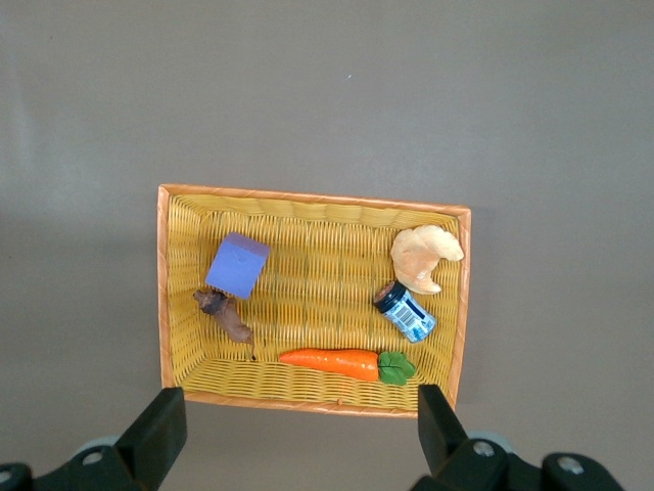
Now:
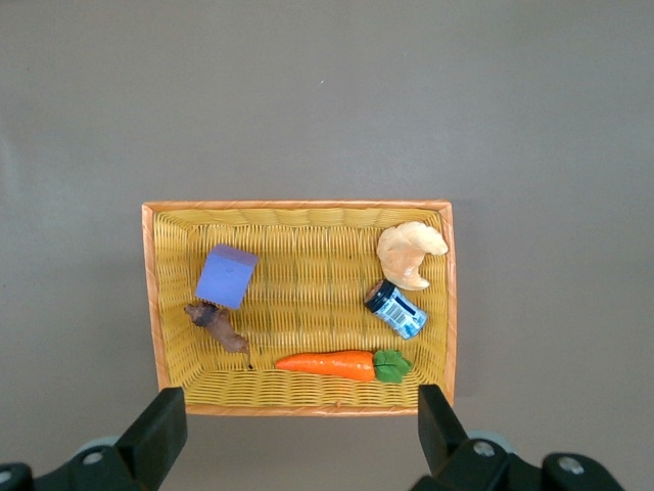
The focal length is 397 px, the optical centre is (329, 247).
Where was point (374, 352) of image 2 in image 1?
[379, 353]
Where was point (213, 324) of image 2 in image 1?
[221, 313]
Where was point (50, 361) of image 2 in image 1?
[51, 336]
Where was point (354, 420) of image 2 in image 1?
[352, 419]
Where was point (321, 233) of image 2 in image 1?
[335, 229]
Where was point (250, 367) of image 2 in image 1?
[253, 358]
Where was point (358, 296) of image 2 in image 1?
[367, 295]
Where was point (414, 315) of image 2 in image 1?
[423, 319]
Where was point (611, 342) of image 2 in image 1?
[616, 361]
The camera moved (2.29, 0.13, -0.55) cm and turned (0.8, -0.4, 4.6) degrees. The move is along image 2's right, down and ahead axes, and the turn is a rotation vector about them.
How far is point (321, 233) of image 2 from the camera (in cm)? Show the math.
Same point in image 1: (335, 229)
Lens distortion: small
With the camera's turn undone = (335, 229) rotated by (-0.8, 0.4, -4.6) degrees = (337, 234)
Parallax in x = 337 - 321 = 16 px
Pixels from centre = 337 - 329 = 8 px
Depth = (focal length · move right - pixels from centre · move ahead) / parallax = (397 · 2.29 - 8 · (-0.55)) / 16 = (909.13 - (-4.4)) / 16 = 913.53 / 16 = 57.1 cm
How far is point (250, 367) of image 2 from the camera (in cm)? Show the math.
Same point in image 1: (253, 358)
Lens distortion: small
With the camera's turn undone = (253, 358) rotated by (-0.8, 0.4, -4.6) degrees = (265, 370)
Parallax in x = 265 - 250 = 15 px
Pixels from centre = 265 - 329 = -64 px
Depth = (focal length · move right - pixels from centre · move ahead) / parallax = (397 · 2.29 - (-64) · (-0.55)) / 15 = (909.13 - 35.2) / 15 = 873.93 / 15 = 58.3 cm
